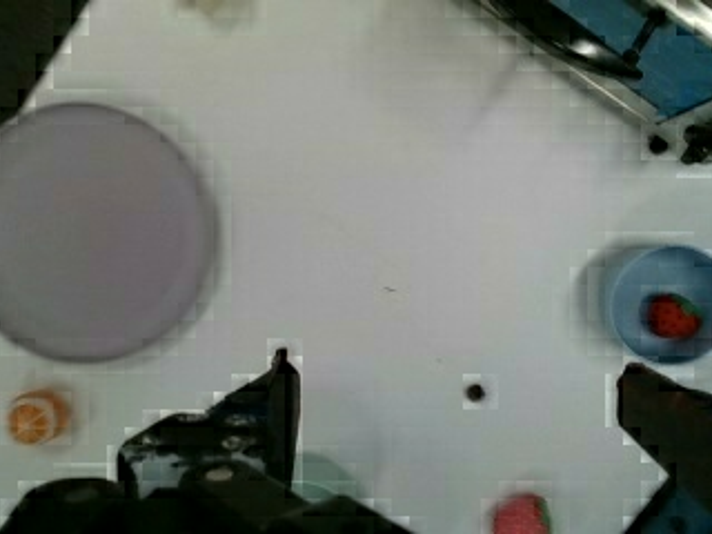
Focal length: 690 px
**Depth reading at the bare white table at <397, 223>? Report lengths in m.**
0.539 metres

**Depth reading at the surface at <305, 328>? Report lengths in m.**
0.533 metres

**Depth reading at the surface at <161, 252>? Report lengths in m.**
0.521 metres

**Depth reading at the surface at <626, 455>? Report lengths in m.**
0.551 metres

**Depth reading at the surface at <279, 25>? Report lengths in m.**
0.527 metres

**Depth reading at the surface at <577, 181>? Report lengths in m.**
0.552 metres

